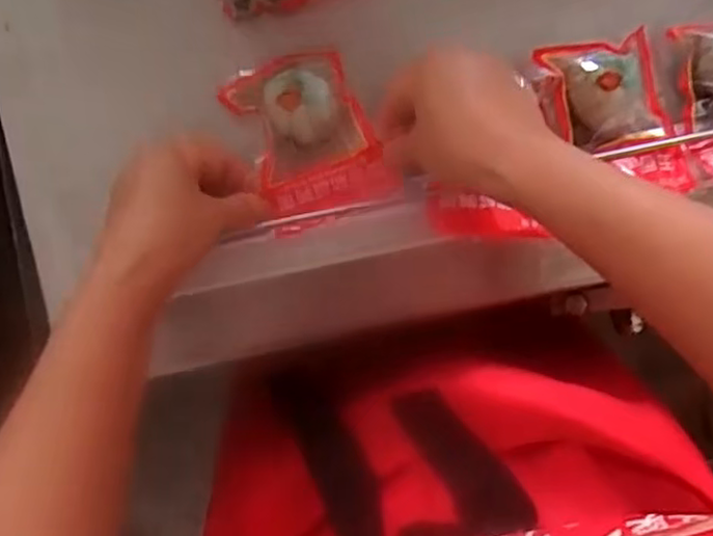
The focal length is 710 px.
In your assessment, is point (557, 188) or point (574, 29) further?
point (574, 29)

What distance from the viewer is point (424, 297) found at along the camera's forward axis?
65.3 cm

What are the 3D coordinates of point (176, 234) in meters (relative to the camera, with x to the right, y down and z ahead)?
(-0.097, -0.018, 0.382)

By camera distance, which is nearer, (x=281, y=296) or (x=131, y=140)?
(x=131, y=140)

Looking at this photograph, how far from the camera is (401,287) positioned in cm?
65.4

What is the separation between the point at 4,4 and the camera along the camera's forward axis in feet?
1.488

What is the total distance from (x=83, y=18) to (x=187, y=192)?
17.0cm

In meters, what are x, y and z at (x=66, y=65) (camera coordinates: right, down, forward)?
(-0.197, -0.137, 0.475)

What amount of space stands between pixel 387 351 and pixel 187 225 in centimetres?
22.7

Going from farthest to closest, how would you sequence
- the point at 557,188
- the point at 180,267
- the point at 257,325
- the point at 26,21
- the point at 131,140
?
the point at 257,325, the point at 131,140, the point at 26,21, the point at 180,267, the point at 557,188

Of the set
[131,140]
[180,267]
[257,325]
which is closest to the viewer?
[180,267]

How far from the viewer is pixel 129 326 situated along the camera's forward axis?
0.354m

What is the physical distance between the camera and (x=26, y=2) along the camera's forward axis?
45.7cm

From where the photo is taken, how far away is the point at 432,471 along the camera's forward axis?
1.196ft

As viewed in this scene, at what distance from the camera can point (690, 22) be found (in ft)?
1.561

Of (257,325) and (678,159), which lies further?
(257,325)

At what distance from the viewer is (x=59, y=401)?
0.323 meters

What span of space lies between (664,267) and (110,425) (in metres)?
0.267

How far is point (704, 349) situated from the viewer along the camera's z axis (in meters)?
0.312

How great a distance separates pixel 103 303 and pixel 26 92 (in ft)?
0.681

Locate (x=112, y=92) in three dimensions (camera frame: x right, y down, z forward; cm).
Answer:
(-17.3, -12.4, 49.5)

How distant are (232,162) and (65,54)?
0.144m

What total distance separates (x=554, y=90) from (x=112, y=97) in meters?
0.307
